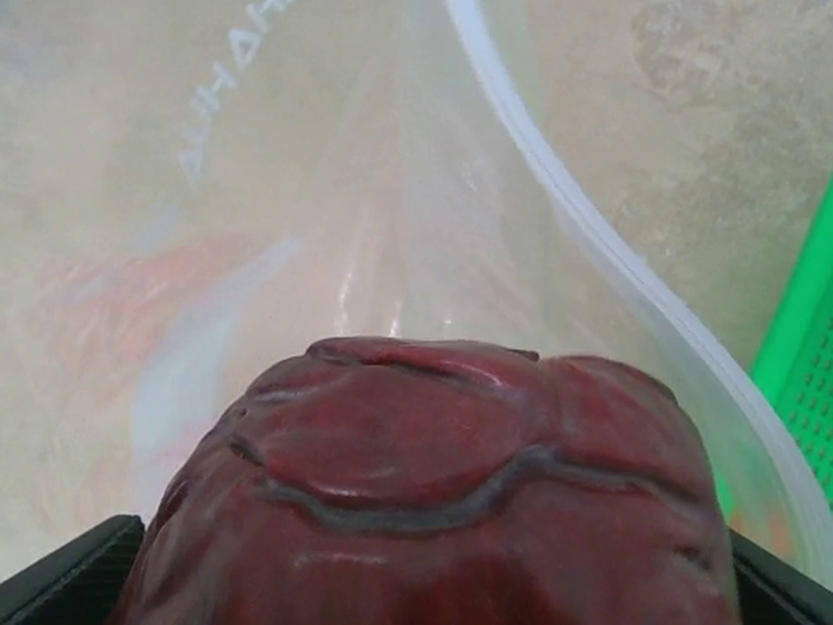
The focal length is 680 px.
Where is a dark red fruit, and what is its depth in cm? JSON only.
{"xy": [422, 543], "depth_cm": 7.0}
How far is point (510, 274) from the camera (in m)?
0.410
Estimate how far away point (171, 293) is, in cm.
43.4
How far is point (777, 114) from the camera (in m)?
0.416
